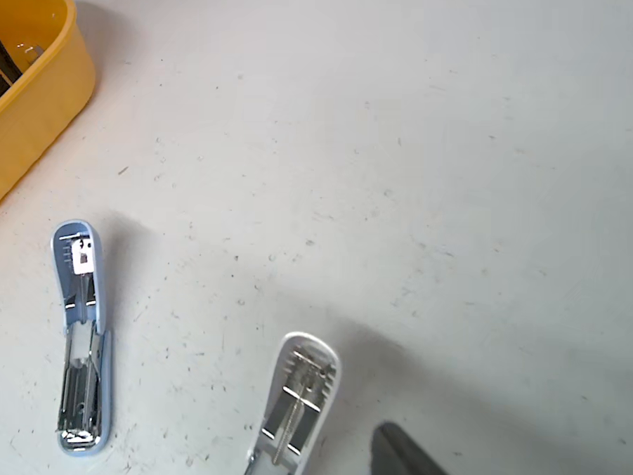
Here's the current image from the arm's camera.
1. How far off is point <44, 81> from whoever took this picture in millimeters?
279
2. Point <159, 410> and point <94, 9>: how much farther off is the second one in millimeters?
154
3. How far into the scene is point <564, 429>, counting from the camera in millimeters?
233
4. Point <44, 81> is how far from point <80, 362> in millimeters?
178
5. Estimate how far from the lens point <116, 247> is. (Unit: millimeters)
279
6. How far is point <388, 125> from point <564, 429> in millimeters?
158
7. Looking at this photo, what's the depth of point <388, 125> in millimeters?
304
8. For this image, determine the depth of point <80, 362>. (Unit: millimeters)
235
